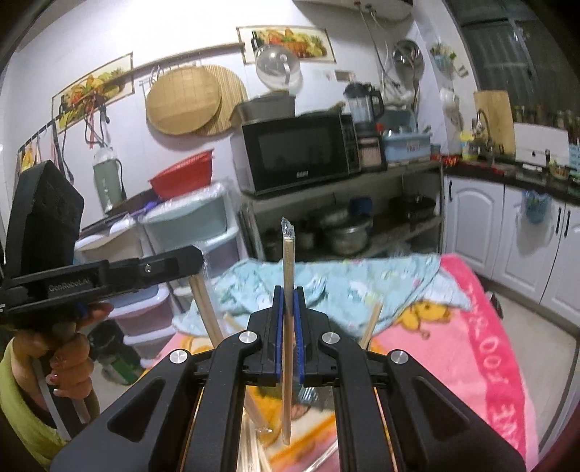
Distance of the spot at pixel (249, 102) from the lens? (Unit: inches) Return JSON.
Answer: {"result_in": 26.5}
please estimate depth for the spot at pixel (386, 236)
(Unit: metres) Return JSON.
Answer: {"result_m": 1.103}
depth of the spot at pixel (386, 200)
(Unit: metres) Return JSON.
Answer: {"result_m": 1.417}
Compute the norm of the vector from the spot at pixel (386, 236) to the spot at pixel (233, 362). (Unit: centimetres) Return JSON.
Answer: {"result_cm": 117.2}
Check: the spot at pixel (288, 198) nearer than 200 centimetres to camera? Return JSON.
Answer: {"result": true}
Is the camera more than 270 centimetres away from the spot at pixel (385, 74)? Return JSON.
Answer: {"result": false}
